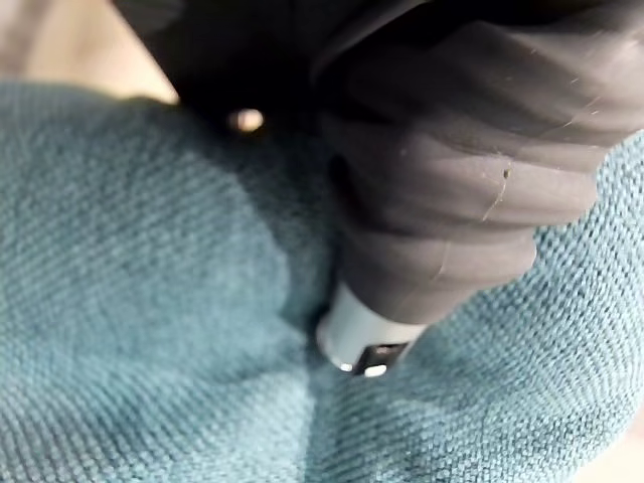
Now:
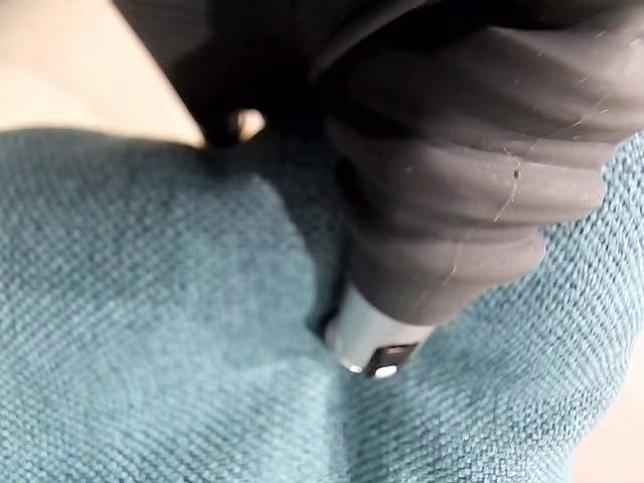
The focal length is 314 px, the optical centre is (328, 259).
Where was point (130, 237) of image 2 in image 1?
[143, 171]
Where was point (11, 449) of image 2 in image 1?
out of view
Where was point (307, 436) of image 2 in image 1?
[284, 414]
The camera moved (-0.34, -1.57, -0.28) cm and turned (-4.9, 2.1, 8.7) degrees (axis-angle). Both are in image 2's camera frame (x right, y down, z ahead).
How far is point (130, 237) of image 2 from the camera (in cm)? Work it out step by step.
Same point in image 1: (143, 171)
Lens distortion: small
Without the rotation = (143, 171) rotated by (4.9, -2.1, -8.7) degrees = (108, 171)
Shift in y = 171 - 237 = -66 px
Pixels from centre = 171 - 259 = -88 px
Depth = (focal length · move down - pixels from centre · move ahead) / shift = (314 · (-1.57) - (-88) · (-0.28)) / (-66) = (-492.98 - 24.64) / (-66) = -517.62 / (-66) = 7.8 cm
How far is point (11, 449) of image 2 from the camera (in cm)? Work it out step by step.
Same point in image 1: out of view, so can't triangulate
Depth by eye ≈ 8.6 cm
